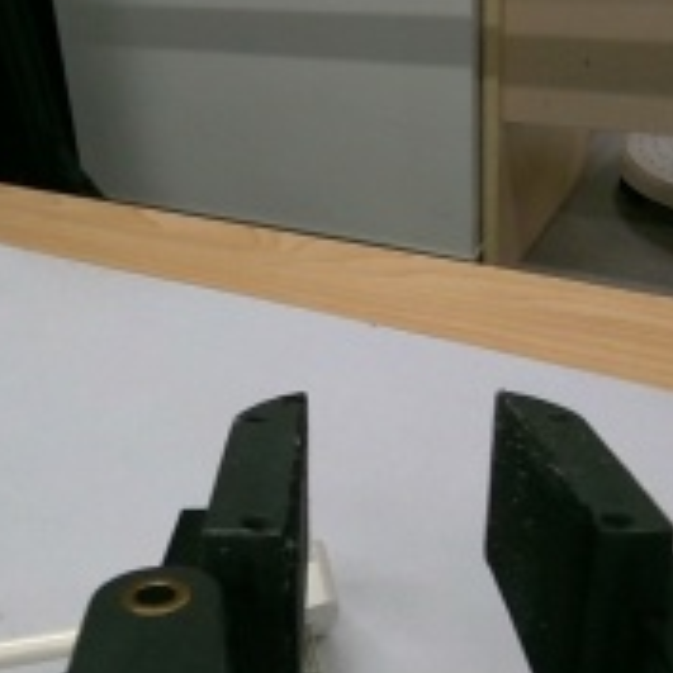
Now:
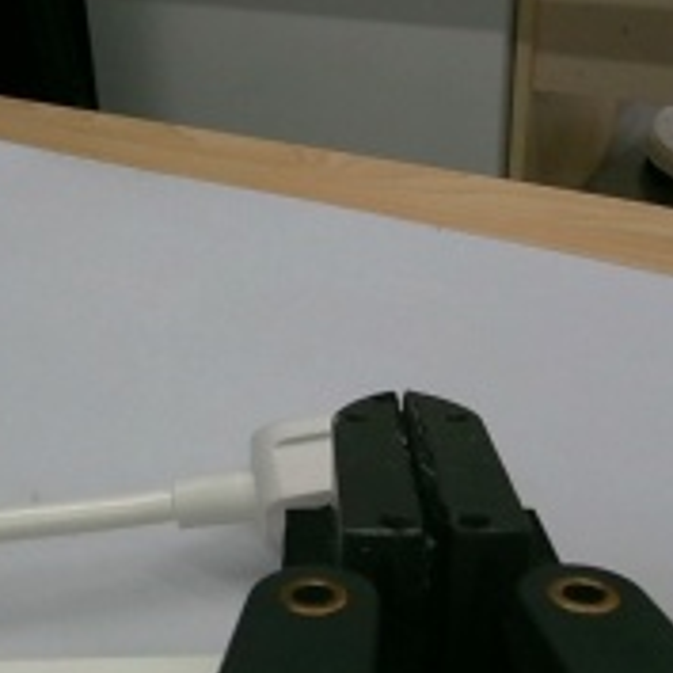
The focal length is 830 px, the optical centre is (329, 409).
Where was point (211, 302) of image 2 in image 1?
[162, 409]
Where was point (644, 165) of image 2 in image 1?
[618, 184]
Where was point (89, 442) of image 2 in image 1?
[48, 559]
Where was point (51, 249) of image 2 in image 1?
[17, 356]
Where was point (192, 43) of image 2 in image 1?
[169, 88]
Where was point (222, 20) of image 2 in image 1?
[197, 65]
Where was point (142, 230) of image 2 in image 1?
[102, 333]
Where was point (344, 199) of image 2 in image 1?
[294, 285]
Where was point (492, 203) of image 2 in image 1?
[432, 285]
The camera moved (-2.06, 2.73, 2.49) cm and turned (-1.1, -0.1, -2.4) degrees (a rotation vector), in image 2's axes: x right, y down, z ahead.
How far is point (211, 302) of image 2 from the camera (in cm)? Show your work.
Same point in image 1: (162, 409)
Lens distortion: small
Corrected for the turn = (162, 409) rotated by (1.1, 0.1, 2.4) degrees = (164, 386)
Shift in y = 386 − 302 = 84 px
Pixels from centre = 386 − 409 = -23 px
Depth = (focal length × move down − pixels from centre × move ahead) ÷ shift = (830 × 2.73 − (-23) × 2.49) ÷ 84 = (2265.9 − (-57.27)) ÷ 84 = 2323.17 ÷ 84 = 27.7 cm
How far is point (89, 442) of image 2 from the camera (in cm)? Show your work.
Same point in image 1: (48, 559)
Lens distortion: small
Corrected for the turn = (48, 559) rotated by (1.1, 0.1, 2.4) degrees = (45, 531)
Shift in y = 531 − 442 = 89 px
Pixels from centre = 531 − 409 = 122 px
Depth = (focal length × move down − pixels from centre × move ahead) ÷ shift = (830 × 2.73 − 122 × 2.49) ÷ 89 = (2265.9 − 303.78) ÷ 89 = 1962.12 ÷ 89 = 22.0 cm
